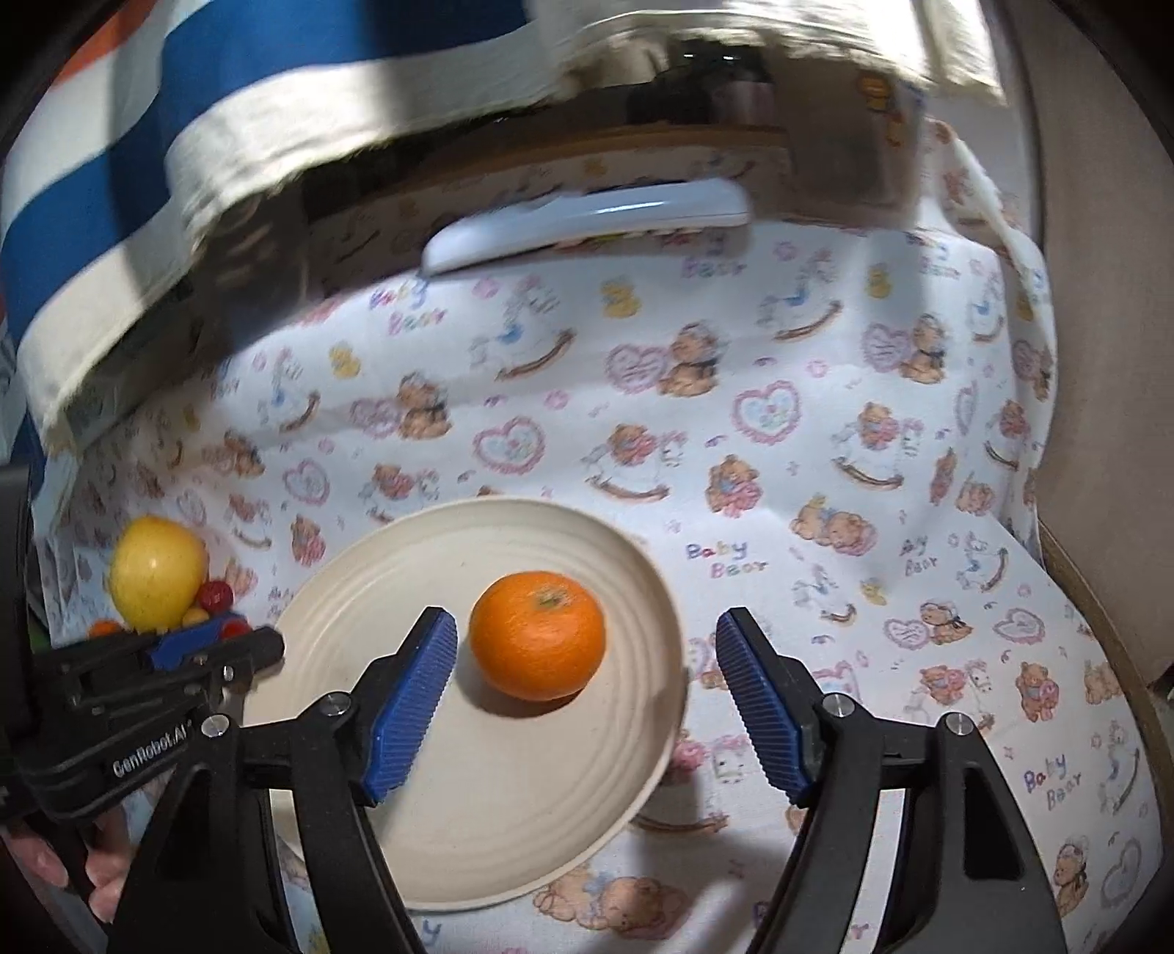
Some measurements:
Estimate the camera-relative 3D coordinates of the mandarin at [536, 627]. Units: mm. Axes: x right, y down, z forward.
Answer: -17, 44, 145
